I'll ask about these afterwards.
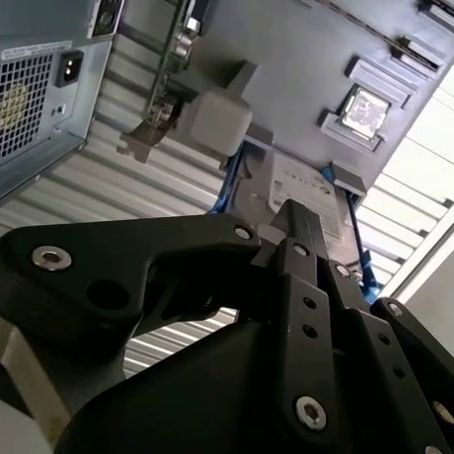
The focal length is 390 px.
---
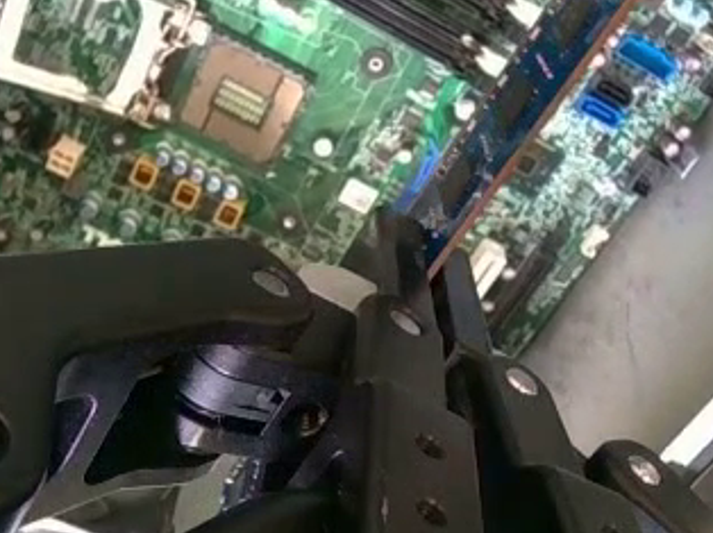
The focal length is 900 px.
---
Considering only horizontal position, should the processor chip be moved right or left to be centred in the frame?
right

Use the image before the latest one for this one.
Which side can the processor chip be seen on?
right

